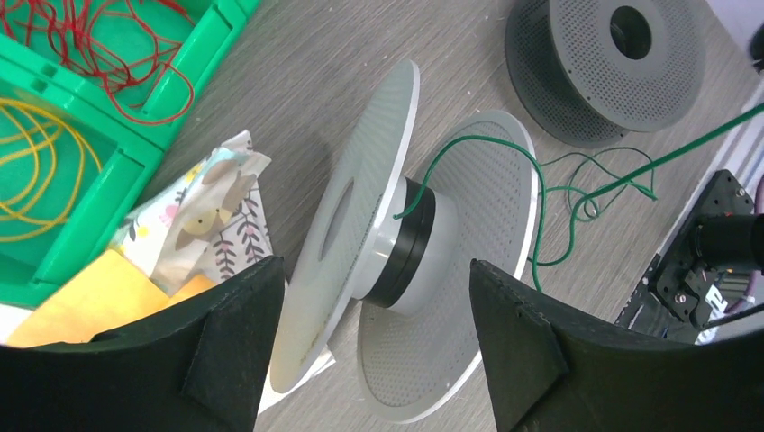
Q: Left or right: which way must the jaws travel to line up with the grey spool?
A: Right.
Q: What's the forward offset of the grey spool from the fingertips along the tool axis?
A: 0.267 m.
